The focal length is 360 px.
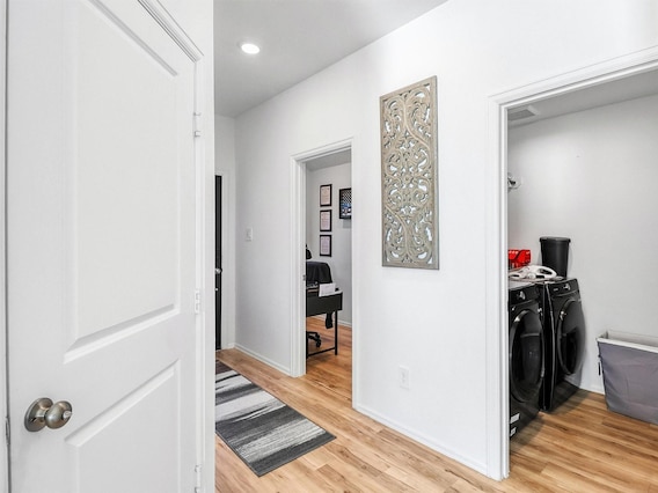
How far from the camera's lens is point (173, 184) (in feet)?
4.18

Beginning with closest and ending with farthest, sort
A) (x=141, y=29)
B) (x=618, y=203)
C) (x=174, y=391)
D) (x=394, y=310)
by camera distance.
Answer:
1. (x=141, y=29)
2. (x=174, y=391)
3. (x=394, y=310)
4. (x=618, y=203)

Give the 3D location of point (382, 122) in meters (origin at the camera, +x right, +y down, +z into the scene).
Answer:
(0.35, -0.81, 2.36)

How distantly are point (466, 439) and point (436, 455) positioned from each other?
0.21 meters

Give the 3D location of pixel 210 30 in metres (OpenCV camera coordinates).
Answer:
(-0.49, -0.89, 1.53)

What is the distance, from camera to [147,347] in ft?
3.79

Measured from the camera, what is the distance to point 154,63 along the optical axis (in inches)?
46.3

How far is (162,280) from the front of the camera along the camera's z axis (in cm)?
123

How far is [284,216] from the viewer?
10.8ft

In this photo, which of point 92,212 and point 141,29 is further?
point 141,29

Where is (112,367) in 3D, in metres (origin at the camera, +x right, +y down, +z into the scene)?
(-0.58, 0.32, 1.00)

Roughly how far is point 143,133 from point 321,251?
175 inches

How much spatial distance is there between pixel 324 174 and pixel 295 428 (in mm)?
3819

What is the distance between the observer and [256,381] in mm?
3168

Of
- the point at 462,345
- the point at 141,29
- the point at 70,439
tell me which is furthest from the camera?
the point at 462,345

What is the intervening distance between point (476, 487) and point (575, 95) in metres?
2.73

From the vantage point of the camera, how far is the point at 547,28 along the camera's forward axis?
1659 millimetres

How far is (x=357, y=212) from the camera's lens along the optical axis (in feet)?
8.47

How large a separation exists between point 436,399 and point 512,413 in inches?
17.9

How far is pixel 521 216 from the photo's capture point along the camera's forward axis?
10.9 feet

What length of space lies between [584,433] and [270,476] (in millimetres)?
1962

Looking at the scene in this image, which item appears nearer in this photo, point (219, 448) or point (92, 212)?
point (92, 212)

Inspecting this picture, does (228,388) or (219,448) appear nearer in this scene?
(219,448)
